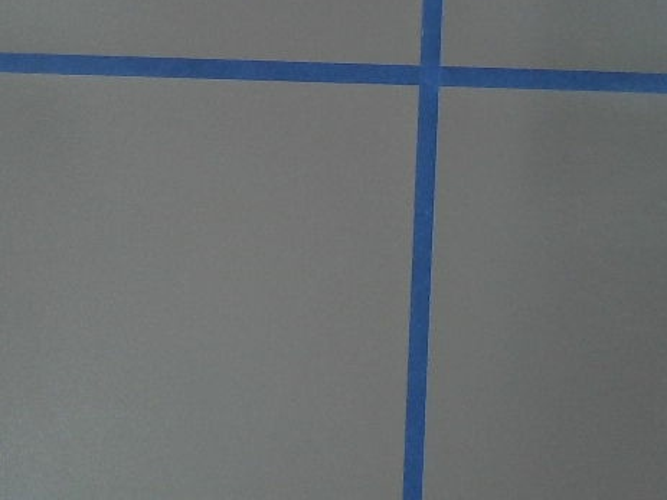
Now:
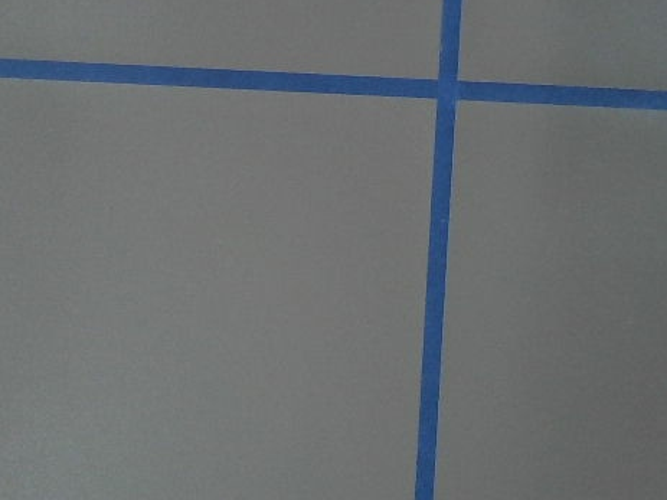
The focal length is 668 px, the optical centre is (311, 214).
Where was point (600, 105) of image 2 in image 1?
[589, 90]
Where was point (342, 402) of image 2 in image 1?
[325, 403]
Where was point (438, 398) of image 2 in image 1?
[425, 397]
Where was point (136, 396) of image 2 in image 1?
[111, 400]
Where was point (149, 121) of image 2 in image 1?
[119, 114]
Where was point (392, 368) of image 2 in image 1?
[377, 366]
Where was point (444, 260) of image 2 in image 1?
[429, 253]
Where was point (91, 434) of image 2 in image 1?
[66, 440]
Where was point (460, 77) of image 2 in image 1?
[442, 62]
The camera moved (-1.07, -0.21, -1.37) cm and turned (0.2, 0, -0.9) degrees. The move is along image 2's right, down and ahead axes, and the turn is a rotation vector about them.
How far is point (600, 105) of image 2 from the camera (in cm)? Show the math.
Match in image 1: (589, 90)
Lens distortion: small
Without the rotation = (589, 90) rotated by (-0.2, 0, 0.9) degrees = (591, 97)
Disparity in x = 591 − 600 = -9 px, too small to triangulate
Depth ≈ 34.1 cm
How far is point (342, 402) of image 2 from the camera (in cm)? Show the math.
Match in image 1: (325, 403)
Lens distortion: small
Without the rotation = (325, 403) rotated by (-0.2, 0, 0.9) degrees = (322, 406)
Disparity in x = 322 − 342 = -20 px
Pixels from centre = 322 − 311 = 11 px
Depth = (focal length × move right − pixels from centre × move ahead) / disparity = (668 × (-1.07) − 11 × (-1.37)) / (-20) = (-714.76 − (-15.07)) / (-20) = -699.69 / (-20) = 35.0 cm
